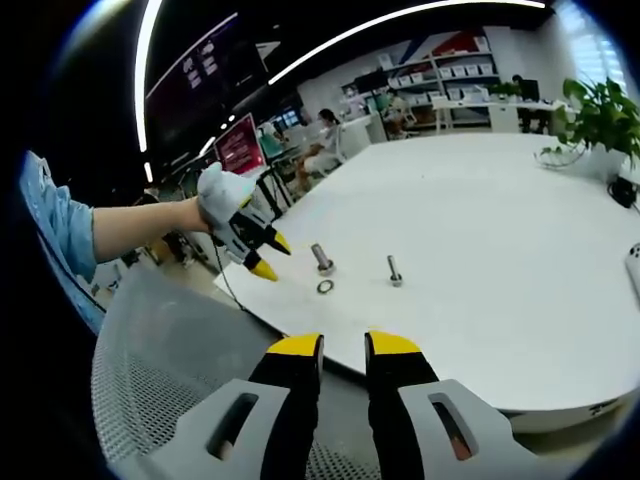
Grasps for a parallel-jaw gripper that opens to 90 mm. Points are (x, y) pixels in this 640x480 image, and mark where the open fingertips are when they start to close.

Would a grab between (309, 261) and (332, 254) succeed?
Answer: Yes

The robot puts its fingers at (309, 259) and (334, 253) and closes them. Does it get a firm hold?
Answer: Yes

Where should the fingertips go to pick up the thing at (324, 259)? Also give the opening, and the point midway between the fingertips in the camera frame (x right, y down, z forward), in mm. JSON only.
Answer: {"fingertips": [[310, 261], [331, 254]], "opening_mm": 46, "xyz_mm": [-27, 36, 424]}

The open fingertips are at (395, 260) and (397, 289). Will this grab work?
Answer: Yes

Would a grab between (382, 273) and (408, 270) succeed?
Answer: Yes

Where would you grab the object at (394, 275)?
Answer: [[384, 275], [405, 273]]

